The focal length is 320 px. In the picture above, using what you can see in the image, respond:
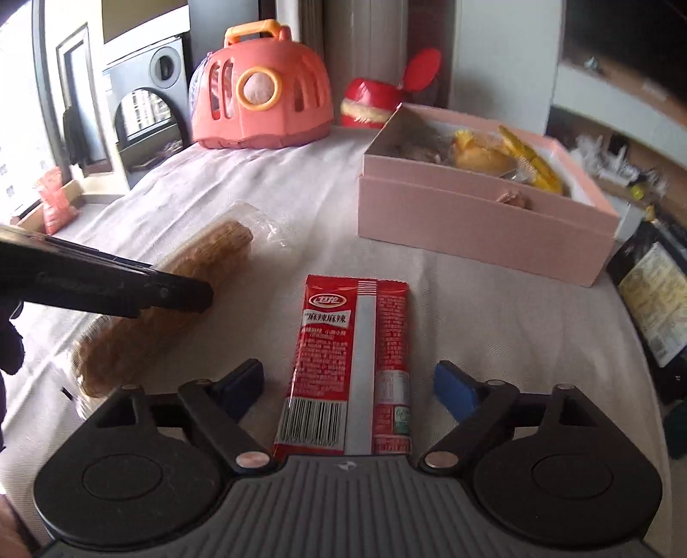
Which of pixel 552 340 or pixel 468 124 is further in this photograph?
pixel 468 124

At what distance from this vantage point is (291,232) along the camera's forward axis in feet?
0.81

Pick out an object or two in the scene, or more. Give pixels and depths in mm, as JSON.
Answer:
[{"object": "red packet", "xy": [350, 364], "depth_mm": 149}]

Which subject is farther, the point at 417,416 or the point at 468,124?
the point at 468,124

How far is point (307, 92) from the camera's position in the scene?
1.124 feet

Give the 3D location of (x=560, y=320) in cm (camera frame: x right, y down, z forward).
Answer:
(14.4, 2.0, 18.1)

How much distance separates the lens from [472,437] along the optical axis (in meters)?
0.06

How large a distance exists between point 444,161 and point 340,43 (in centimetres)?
108.0

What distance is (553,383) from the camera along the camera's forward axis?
0.15 metres

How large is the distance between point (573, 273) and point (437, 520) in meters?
0.23

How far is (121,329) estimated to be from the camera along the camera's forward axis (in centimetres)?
12.9

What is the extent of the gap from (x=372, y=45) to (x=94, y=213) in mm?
1776

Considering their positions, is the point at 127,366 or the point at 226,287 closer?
the point at 127,366

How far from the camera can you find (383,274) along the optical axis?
0.21 m

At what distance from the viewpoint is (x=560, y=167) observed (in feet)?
0.91

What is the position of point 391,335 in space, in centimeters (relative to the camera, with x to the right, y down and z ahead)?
(2.2, 2.3, 16.3)

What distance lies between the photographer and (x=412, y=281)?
208 millimetres

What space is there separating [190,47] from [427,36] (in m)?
0.96
